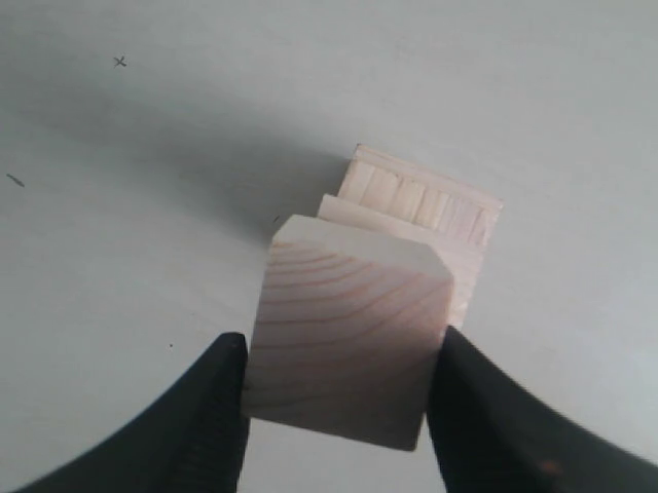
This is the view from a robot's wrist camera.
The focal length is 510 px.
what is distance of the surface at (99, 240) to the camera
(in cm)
It's about 34.0 centimetres away.
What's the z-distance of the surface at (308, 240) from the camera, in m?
I'd estimate 0.107 metres.
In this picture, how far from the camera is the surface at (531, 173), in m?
0.331 metres from the camera.
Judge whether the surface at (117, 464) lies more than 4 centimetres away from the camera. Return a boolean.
true
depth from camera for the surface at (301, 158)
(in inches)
It's about 13.2 inches away.
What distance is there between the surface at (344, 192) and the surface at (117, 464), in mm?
~140 millimetres
